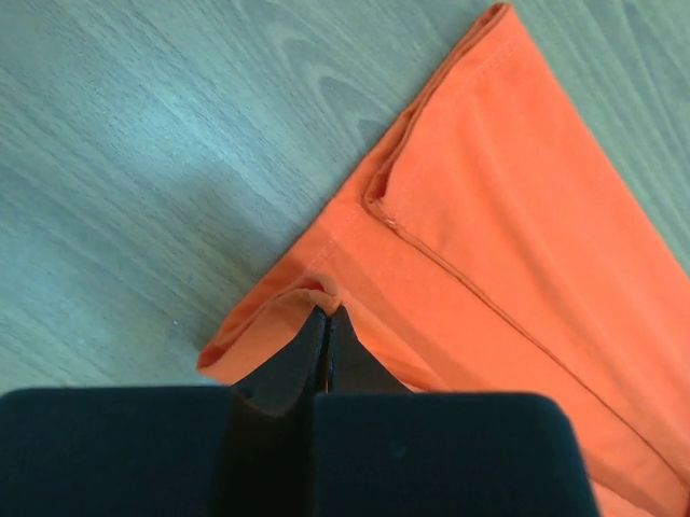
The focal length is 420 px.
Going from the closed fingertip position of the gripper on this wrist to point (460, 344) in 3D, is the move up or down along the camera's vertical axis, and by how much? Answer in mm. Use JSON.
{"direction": "down", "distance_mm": 26}

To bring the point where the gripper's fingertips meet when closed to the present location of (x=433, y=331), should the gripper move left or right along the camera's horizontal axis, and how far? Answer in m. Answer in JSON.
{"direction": "right", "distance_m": 0.053}

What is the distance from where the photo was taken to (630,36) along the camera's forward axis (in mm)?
245

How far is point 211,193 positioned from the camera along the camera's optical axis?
182 mm

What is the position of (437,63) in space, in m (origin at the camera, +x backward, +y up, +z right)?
(-0.208, 0.099, 0.044)

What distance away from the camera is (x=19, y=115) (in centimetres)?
15.5

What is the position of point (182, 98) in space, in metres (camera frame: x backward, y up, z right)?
(-0.172, 0.068, -0.068)

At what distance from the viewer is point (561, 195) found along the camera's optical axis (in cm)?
24.5

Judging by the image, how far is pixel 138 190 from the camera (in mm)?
172

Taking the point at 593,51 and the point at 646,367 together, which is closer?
the point at 593,51

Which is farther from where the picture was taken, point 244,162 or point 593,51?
point 593,51

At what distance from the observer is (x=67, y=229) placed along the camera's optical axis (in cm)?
16.6

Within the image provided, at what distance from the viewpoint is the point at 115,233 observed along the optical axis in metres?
0.172

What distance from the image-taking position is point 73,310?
0.171m

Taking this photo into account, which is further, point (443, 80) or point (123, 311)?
point (443, 80)

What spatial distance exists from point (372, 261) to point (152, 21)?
0.452 feet

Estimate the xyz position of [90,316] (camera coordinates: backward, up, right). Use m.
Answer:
(-0.173, -0.022, -0.107)

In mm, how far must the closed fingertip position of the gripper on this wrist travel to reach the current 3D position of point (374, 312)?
69

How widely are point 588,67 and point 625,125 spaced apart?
0.046 m

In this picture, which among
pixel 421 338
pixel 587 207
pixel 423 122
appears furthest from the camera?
pixel 587 207

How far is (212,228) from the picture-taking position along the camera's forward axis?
0.184 m

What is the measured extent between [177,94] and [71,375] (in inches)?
4.90

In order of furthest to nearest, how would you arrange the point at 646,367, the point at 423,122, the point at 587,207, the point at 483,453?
the point at 646,367, the point at 587,207, the point at 423,122, the point at 483,453

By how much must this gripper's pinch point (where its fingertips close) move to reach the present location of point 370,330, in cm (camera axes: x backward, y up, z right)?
(-6.4, -1.5, 1.8)

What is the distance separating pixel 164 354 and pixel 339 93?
14.2 cm

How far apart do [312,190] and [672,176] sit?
0.243 meters

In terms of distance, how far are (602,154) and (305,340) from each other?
231 millimetres
